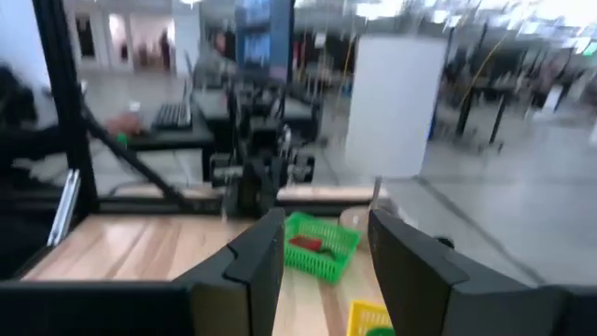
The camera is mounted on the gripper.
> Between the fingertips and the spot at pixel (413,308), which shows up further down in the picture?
The spot at pixel (413,308) is further down in the picture.
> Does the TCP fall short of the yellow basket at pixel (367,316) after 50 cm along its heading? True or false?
False.
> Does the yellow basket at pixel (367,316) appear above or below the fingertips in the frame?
The yellow basket at pixel (367,316) appears below the fingertips in the frame.
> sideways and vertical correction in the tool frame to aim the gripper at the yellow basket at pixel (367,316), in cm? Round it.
The gripper should go 9 cm right and 29 cm down.
